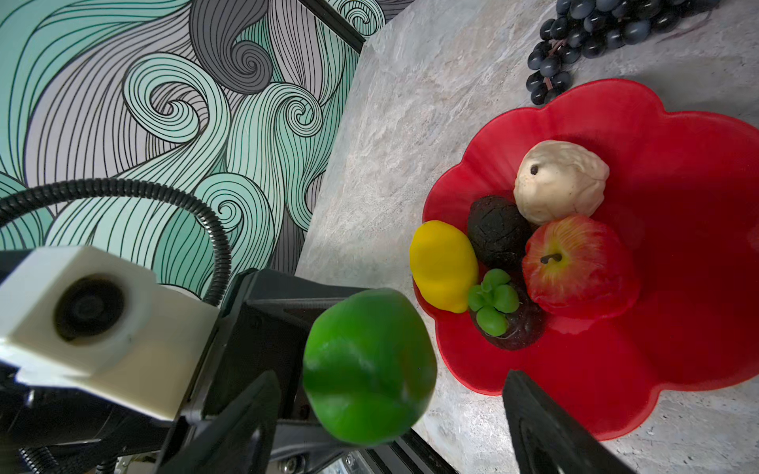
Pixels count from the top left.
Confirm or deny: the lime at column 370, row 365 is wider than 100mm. No
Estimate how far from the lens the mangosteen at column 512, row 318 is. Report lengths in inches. 8.2in
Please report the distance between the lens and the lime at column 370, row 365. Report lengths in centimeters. 7.9cm
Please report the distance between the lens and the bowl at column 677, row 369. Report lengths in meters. 0.148m
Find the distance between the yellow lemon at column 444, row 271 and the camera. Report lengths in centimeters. 24.9cm
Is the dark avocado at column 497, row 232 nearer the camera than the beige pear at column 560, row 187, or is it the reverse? The beige pear
